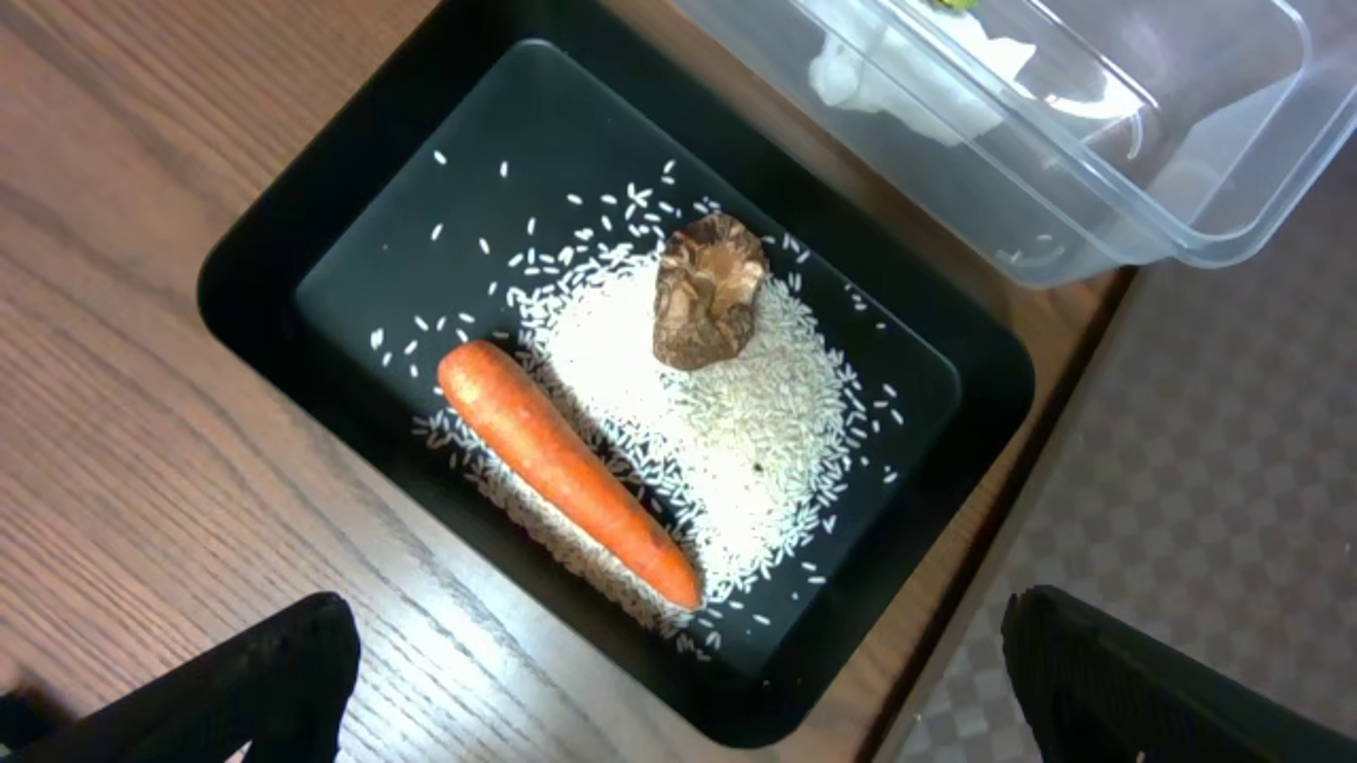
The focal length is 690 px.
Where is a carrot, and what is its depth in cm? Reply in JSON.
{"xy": [497, 399], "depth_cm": 25.3}
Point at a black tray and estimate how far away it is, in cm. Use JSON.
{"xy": [524, 83], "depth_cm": 29.6}
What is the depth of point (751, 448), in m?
0.285
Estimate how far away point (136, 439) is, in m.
0.275
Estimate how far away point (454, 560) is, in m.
0.279
